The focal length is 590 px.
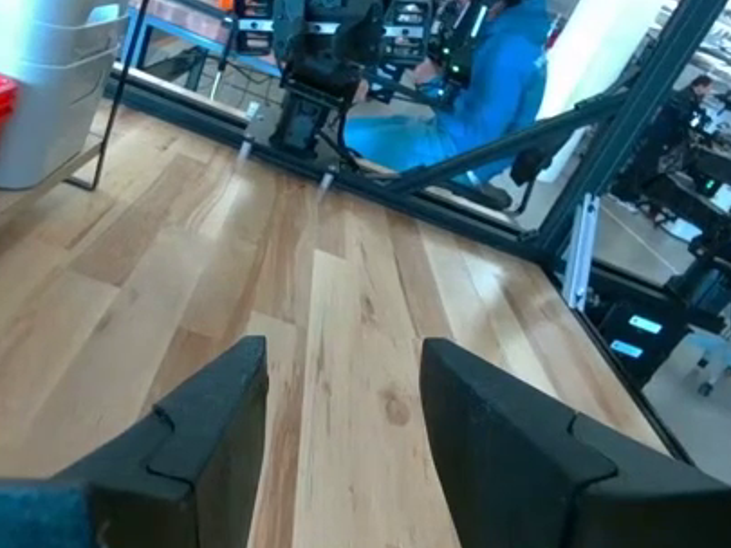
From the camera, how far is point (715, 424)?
2693 millimetres

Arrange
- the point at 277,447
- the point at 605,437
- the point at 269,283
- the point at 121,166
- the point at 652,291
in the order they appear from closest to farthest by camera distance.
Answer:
the point at 605,437
the point at 277,447
the point at 269,283
the point at 121,166
the point at 652,291

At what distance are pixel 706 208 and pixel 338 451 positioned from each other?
0.685m

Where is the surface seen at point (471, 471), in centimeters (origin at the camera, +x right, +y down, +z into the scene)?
(1.5, 2.8, 8.6)

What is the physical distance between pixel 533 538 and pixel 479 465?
14 millimetres

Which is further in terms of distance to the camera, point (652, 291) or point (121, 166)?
point (652, 291)

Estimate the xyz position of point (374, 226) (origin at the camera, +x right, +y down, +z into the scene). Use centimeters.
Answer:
(0.8, -5.5, 67.3)

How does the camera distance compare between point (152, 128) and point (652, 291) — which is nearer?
point (152, 128)

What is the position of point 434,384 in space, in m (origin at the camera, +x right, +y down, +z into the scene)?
(0.011, 0.018, 0.099)

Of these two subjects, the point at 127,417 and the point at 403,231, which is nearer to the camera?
the point at 127,417

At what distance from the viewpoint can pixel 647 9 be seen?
9.676ft

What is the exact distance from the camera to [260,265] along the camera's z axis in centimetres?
47.9

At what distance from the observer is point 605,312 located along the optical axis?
0.828m

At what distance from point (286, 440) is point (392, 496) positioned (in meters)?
0.065

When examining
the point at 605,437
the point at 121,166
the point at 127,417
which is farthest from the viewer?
the point at 121,166

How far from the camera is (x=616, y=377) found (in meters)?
0.587

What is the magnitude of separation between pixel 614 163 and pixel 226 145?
0.472m

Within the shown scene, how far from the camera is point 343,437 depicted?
1.127ft

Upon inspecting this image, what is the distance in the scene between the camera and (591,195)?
760 millimetres

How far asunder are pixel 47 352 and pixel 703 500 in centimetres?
31.8

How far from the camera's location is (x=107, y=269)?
15.03 inches

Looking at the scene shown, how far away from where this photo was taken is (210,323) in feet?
1.254

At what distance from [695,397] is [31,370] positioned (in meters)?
3.113
